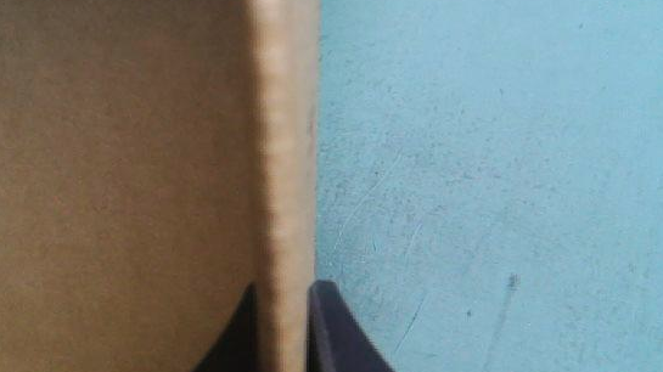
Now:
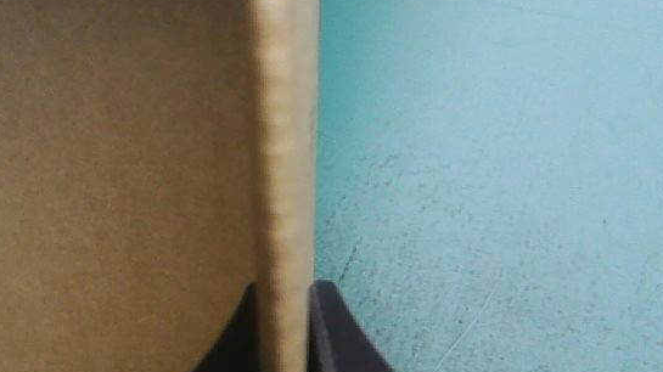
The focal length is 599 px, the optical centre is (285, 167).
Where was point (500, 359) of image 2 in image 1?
[408, 200]
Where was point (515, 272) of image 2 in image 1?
[424, 132]
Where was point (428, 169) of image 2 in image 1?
[355, 46]
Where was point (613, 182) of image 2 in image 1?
[511, 57]
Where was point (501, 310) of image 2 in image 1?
[411, 162]
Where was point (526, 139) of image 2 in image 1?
[441, 20]
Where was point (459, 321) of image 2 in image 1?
[375, 172]
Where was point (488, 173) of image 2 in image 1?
[407, 49]
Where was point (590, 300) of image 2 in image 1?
[484, 153]
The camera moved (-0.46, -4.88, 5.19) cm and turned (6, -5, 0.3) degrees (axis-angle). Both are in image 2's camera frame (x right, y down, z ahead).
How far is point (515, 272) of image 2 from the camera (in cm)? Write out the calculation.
Match in image 1: (424, 132)
Lens distortion: small
With the camera's turn undone = (424, 132) rotated by (-6, 5, -0.3) degrees = (480, 194)
Shift in y = 194 - 272 = -78 px
Pixels from centre = 194 - 167 = 27 px
Depth = (focal length · move down - pixels from centre · move ahead) / shift = (599 · (-4.88) - 27 · 5.19) / (-78) = (-2923.12 - 140.13) / (-78) = -3063.25 / (-78) = 39.3 cm
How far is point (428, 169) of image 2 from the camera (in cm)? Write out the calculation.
Match in image 1: (355, 46)
Lens distortion: small
With the camera's turn undone = (355, 46) rotated by (-6, 5, -0.3) degrees = (407, 108)
Shift in y = 108 - 169 = -61 px
Pixels from centre = 108 - 167 = -59 px
Depth = (focal length · move down - pixels from centre · move ahead) / shift = (599 · (-4.88) - (-59) · 5.19) / (-61) = (-2923.12 - (-306.21)) / (-61) = -2616.91 / (-61) = 42.9 cm
